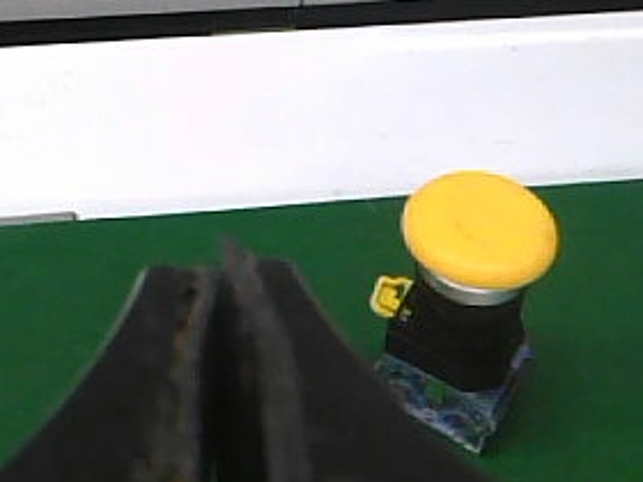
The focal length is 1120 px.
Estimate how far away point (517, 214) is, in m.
0.29
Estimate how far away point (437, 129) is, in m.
0.52
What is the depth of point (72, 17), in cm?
57.2
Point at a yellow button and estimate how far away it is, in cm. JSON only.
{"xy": [478, 230], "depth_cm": 28.9}
